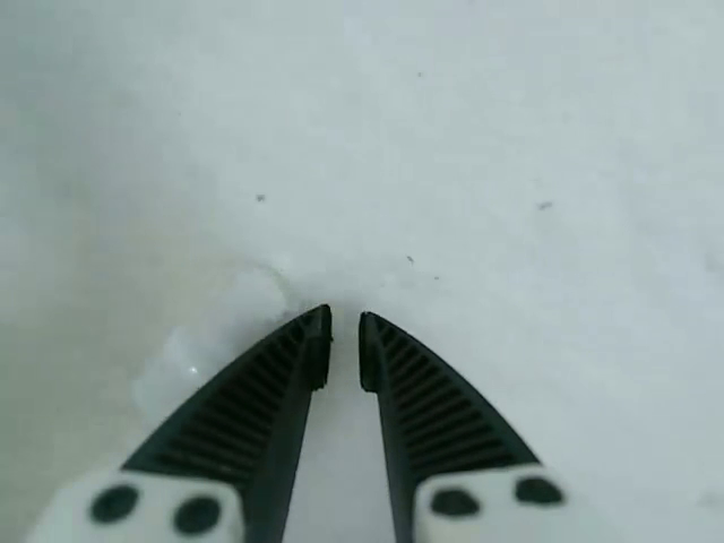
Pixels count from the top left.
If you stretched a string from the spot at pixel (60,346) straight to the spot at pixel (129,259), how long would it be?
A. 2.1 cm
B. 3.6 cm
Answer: B
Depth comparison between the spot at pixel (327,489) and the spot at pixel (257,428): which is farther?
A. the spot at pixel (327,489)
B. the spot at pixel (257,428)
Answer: A
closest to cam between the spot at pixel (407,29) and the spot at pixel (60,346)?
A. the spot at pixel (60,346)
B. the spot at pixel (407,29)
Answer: B
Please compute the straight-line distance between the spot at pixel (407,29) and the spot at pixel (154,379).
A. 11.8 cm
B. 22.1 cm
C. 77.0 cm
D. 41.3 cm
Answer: A
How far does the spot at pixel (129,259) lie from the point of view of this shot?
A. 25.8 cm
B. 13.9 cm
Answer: B
